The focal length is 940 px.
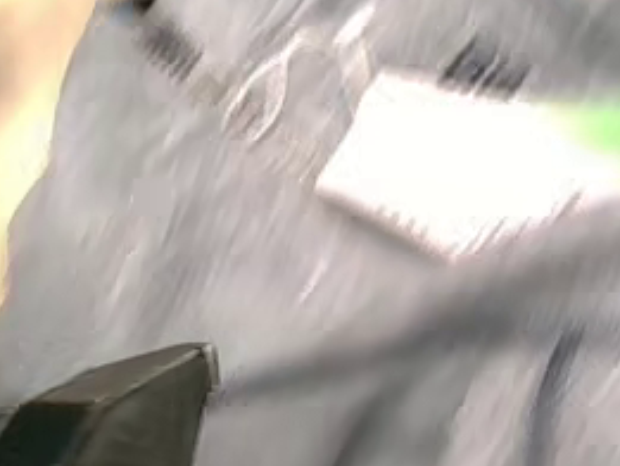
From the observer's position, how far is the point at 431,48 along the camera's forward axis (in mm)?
300

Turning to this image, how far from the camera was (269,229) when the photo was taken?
28.6 centimetres

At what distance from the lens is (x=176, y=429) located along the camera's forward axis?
0.09m

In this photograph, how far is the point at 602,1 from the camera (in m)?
0.27

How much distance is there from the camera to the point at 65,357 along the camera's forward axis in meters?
0.29

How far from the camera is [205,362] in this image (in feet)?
0.34

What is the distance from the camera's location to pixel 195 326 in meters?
0.28

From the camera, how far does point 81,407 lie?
3.12 inches
